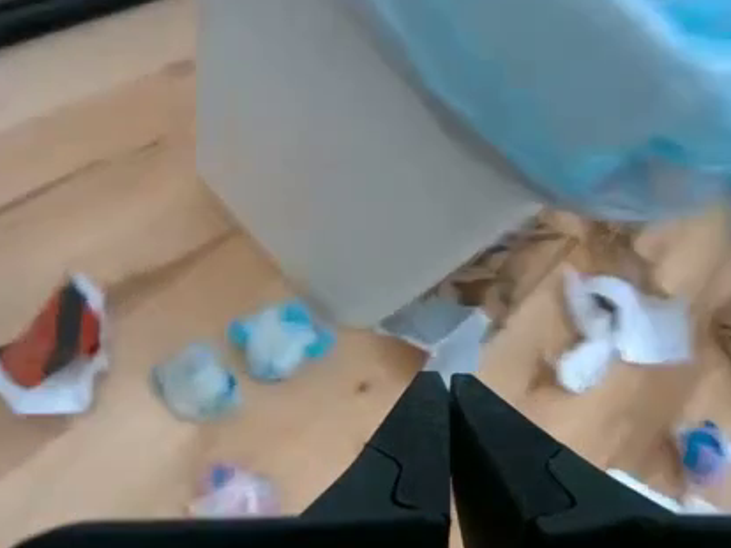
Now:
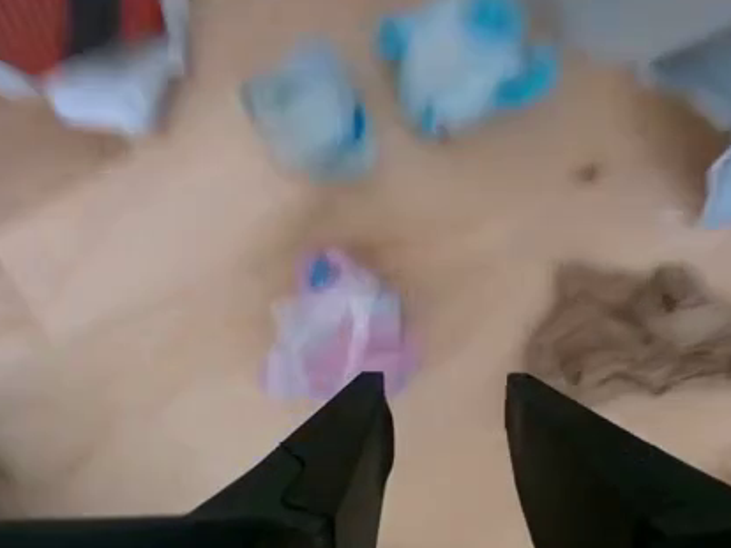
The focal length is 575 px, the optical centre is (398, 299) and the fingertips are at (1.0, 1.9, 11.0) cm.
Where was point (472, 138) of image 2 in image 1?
[295, 379]
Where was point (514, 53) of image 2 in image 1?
[310, 331]
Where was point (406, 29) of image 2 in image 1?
[248, 326]
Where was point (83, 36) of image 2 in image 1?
[60, 360]
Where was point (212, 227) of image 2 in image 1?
[135, 464]
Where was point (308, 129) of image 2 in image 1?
[204, 389]
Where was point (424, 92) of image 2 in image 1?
[264, 358]
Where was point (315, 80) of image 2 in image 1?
[206, 359]
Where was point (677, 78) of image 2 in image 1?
[395, 330]
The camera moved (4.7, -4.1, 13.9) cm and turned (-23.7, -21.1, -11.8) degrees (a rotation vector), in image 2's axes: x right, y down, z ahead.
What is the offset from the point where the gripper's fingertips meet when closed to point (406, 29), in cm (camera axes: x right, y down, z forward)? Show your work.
Match in image 1: (248, 326)
Lens distortion: small
Corrected for the turn = (248, 326) rotated by (23.7, 21.1, 11.8) degrees = (485, 69)
Shift in x = 485 - 406 = 79 px
Pixels from centre = 485 - 398 = 87 px
Depth = (focal length * move right - pixels from centre * move ahead) / shift = (575 * 4.7 - 87 * 13.9) / 79 = (2702.5 - 1209.3) / 79 = 1493.2 / 79 = 18.9 cm
Right of the camera = (x - centre x) * depth / focal length = (406 - 398) * 18.9 / 575 = 0.3 cm
Down from the camera = (y - centre y) * depth / focal length = (29 - 299) * 18.9 / 575 = -8.9 cm
Offset = (right, down, depth) - fingertips = (0.3, -8.9, 18.9) - (1.0, 1.9, 11.0) = (-0.7, -10.8, 7.9) cm
Between the fingers? no
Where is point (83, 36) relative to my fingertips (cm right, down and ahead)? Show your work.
Match in image 1: (60, 360)
Lens distortion: small
Corrected for the turn = (60, 360) rotated by (23.7, 21.1, 11.8) degrees = (312, 77)
Shift in x = 312 - 83 = 229 px
Pixels from centre = 312 - 398 = -86 px
Depth = (focal length * move right - pixels from centre * move ahead) / shift = (575 * 4.7 - (-86) * 13.9) / 229 = (2702.5 - (-1195.4)) / 229 = 3897.9 / 229 = 17.0 cm
Right of the camera ~ -9.4 cm
Down from the camera ~ -7.9 cm
Offset = (right, down, depth) - fingertips = (-9.4, -7.9, 17.0) - (1.0, 1.9, 11.0) = (-10.4, -9.8, 6.0) cm
Between the fingers? no
